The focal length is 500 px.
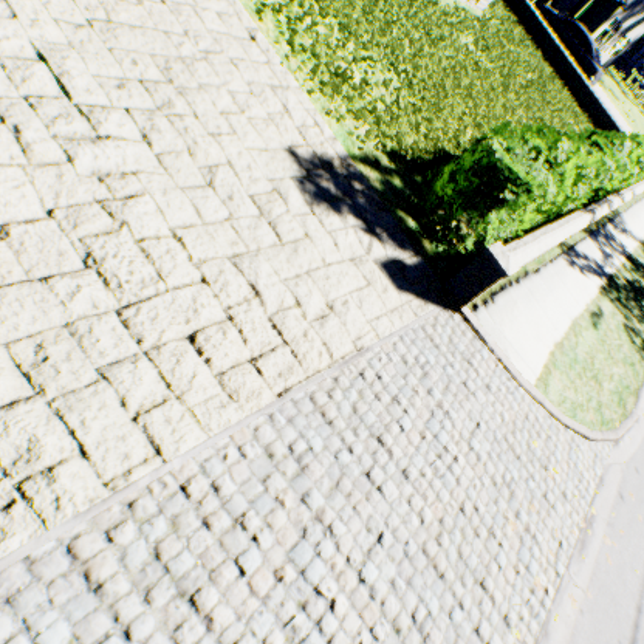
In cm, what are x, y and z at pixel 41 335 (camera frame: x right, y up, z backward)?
(-181, -11, -356)

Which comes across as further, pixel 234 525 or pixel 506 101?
pixel 506 101

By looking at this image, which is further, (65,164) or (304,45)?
(304,45)

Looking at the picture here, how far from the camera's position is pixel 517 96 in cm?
1502

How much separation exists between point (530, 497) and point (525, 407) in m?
1.32

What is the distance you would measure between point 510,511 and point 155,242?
4437 millimetres

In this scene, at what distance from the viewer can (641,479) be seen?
285 inches

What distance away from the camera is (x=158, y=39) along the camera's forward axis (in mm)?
6070

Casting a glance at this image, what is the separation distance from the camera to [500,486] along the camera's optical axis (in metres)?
5.19

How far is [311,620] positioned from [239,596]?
1.83 ft

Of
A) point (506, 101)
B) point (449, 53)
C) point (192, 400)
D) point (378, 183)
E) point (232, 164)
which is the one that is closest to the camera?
point (192, 400)

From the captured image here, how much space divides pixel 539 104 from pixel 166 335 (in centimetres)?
1657

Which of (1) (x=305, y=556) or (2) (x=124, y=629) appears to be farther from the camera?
(1) (x=305, y=556)

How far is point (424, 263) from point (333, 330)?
2.36m

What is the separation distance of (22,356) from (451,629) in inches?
150

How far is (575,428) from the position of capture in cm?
669

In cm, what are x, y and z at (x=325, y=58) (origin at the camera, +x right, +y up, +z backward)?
(14, 420, -836)

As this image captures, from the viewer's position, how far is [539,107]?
16.5 m

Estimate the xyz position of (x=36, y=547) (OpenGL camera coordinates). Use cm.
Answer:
(-154, -125, -289)

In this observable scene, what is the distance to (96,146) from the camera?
4.72 meters

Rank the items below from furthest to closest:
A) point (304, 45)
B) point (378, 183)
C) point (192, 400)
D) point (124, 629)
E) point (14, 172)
1. point (304, 45)
2. point (378, 183)
3. point (14, 172)
4. point (192, 400)
5. point (124, 629)

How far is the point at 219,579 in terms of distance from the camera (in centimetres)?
323

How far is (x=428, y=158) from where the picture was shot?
8.58m
